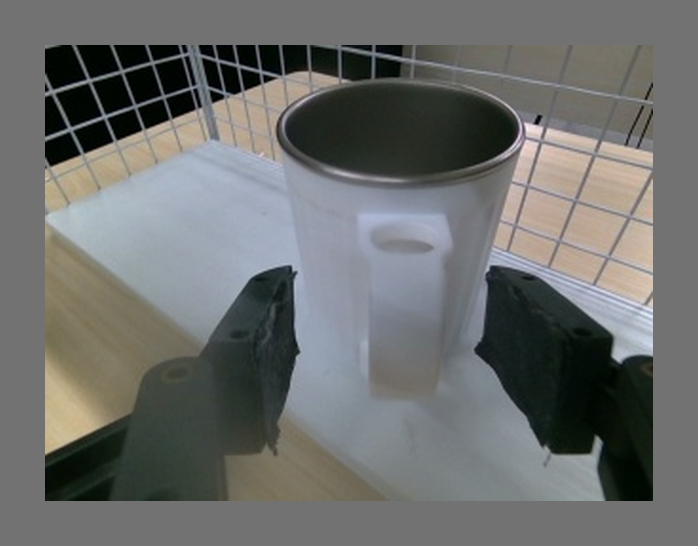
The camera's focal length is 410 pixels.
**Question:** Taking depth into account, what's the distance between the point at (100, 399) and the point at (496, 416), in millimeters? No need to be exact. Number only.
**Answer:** 185

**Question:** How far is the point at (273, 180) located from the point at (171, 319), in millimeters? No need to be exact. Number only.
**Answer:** 145

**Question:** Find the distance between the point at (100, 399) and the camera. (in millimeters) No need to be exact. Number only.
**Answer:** 201

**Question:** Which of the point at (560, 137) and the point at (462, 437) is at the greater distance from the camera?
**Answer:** point at (560, 137)

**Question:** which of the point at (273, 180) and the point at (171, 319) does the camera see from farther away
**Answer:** point at (273, 180)

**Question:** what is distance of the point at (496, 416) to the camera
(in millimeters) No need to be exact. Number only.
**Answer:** 172

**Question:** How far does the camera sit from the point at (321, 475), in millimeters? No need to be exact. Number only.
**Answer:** 170

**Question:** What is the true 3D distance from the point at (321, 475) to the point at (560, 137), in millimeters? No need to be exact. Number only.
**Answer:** 368

